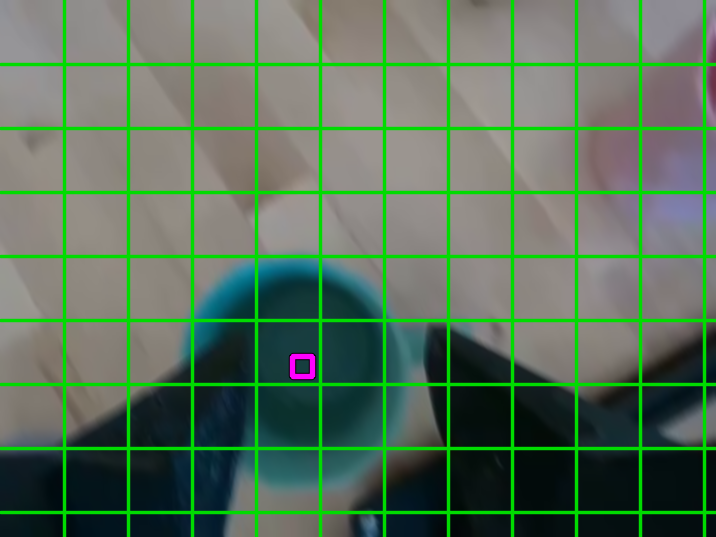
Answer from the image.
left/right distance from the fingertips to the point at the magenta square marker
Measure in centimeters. Left: 0.8 cm.
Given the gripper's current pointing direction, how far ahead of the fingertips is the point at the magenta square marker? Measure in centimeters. ~14.3 cm.
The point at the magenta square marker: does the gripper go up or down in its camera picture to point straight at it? Down.
